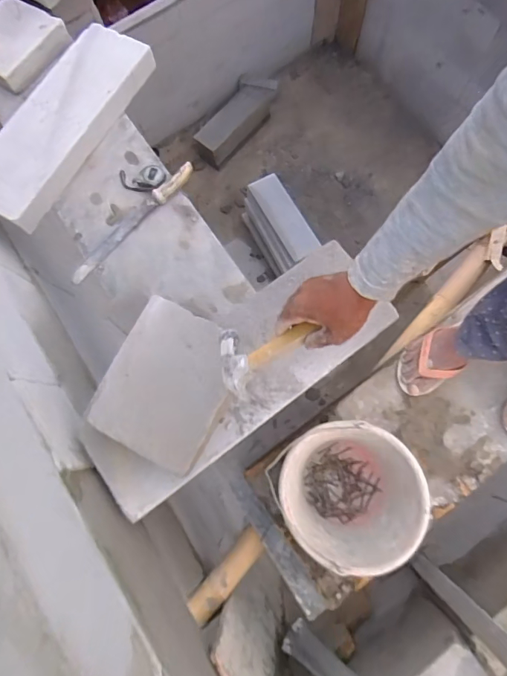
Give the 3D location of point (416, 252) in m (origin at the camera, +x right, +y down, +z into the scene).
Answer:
(0.158, -0.084, 0.416)

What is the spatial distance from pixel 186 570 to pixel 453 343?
2.492 ft

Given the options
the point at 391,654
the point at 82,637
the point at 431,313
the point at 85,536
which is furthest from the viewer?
the point at 431,313

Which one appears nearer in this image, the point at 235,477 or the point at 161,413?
the point at 161,413

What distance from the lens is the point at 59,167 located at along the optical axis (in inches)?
43.84

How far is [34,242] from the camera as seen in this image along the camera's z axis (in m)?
1.32

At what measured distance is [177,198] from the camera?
1125mm

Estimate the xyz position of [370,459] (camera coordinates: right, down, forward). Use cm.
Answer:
(24.4, 24.7, 93.5)

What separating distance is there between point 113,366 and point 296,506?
397 mm

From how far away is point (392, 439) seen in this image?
31.20 inches

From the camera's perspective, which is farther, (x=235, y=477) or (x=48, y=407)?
(x=235, y=477)

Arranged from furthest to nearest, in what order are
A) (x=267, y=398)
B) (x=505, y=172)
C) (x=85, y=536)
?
(x=267, y=398), (x=85, y=536), (x=505, y=172)

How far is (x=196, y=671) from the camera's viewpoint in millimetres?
773

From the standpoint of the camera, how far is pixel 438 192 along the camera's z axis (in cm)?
37.4

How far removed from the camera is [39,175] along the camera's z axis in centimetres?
108.9

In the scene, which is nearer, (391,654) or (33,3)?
(391,654)

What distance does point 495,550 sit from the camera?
102.6 cm

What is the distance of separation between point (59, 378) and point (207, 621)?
0.61 m

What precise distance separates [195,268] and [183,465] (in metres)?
0.55

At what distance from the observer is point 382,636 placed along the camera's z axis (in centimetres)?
103.4

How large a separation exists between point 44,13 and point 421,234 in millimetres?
1407

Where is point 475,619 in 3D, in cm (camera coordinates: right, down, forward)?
(39.6, 49.7, 82.9)

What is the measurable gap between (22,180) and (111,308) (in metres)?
0.45
